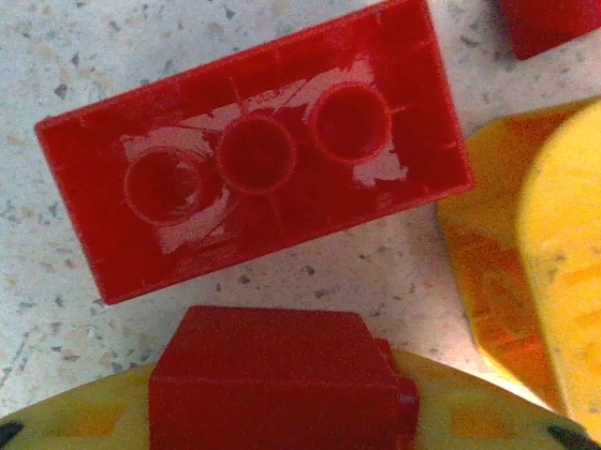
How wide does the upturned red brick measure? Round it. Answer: About 3cm across.
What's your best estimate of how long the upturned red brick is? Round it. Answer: About 6cm, I think.
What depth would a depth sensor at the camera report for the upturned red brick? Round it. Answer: 7cm.
